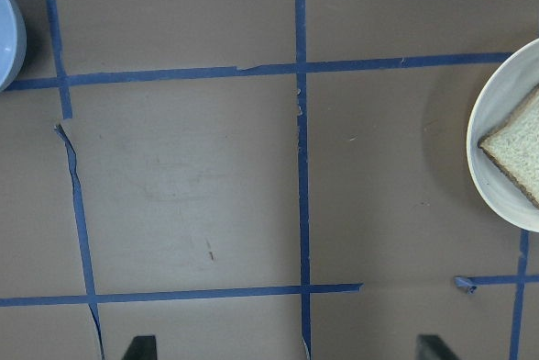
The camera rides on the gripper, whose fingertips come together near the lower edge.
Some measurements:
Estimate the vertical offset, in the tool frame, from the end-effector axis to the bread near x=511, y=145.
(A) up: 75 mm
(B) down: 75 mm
A
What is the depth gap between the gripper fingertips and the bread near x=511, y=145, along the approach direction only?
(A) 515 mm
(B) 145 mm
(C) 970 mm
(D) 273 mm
D
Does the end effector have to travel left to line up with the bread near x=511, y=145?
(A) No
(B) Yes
A
